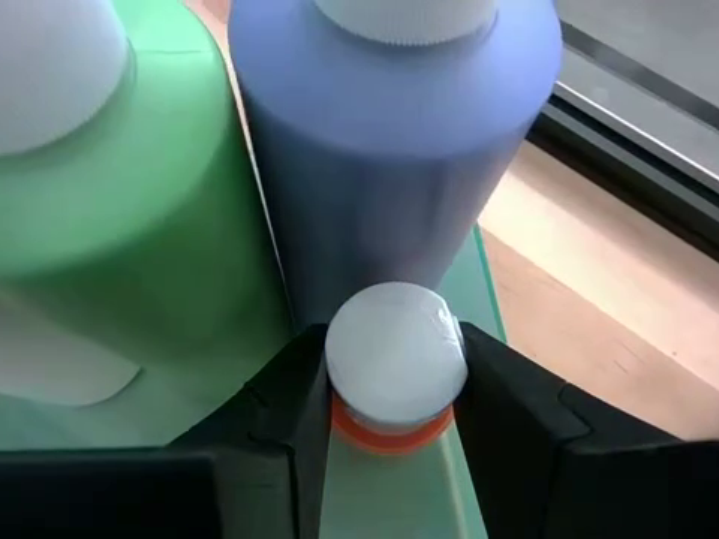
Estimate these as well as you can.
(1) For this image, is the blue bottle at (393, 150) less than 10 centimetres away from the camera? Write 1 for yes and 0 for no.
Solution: 1
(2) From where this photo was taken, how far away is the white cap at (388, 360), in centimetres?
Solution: 8.6 centimetres
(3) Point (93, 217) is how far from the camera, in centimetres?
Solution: 5.4 centimetres
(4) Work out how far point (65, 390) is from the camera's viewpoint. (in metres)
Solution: 0.150 metres
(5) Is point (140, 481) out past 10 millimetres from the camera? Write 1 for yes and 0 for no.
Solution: 1
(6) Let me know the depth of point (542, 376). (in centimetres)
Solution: 8.0 centimetres
